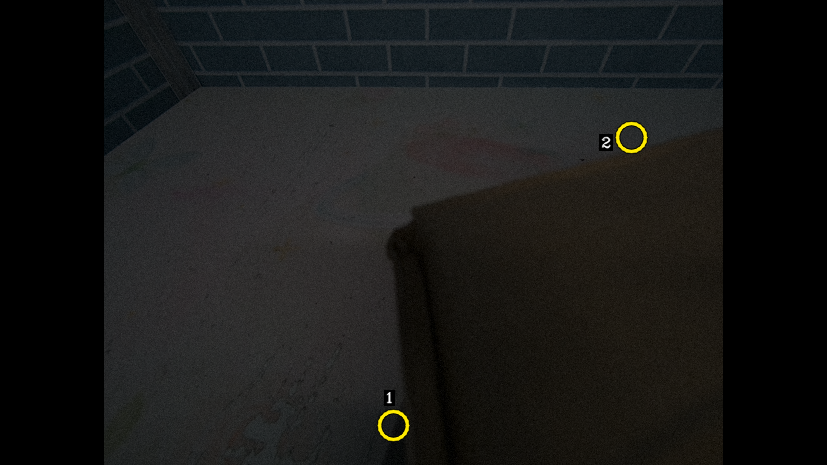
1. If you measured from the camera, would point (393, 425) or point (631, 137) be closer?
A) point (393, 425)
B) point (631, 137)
A
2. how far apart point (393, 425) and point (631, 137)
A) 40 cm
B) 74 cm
A
